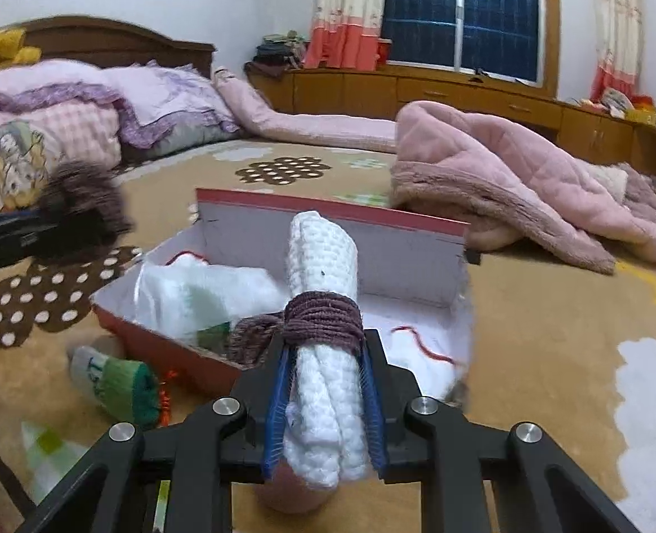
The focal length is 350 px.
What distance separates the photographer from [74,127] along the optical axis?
2.079 feet

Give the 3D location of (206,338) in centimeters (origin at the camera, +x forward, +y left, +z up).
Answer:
(22.4, 8.3, -5.0)

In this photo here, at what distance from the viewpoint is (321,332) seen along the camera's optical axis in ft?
0.341

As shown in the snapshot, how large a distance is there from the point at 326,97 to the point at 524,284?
228.2 cm

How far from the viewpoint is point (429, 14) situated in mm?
2200

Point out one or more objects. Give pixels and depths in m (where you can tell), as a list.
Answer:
- pink plaid pillow [7,143]
- pink quilt [496,177]: 0.422 m
- bed [580,323]: 0.287 m
- open red box [145,335]: 0.212 m
- green-and-white sock roll [120,382]: 0.174 m

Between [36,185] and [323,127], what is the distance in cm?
94.6

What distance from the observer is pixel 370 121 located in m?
1.337

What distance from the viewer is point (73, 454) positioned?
15.6 centimetres

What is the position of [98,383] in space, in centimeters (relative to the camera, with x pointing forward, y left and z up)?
(17.3, 14.3, -7.5)

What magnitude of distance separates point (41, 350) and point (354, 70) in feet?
7.963

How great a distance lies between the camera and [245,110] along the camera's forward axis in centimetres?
118.6

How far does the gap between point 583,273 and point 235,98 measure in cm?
126.8

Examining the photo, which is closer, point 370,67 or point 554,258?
point 554,258

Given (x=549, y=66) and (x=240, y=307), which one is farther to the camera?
(x=549, y=66)

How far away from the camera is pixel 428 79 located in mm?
1983

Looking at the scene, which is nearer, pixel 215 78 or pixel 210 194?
pixel 210 194

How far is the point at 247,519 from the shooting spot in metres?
0.148
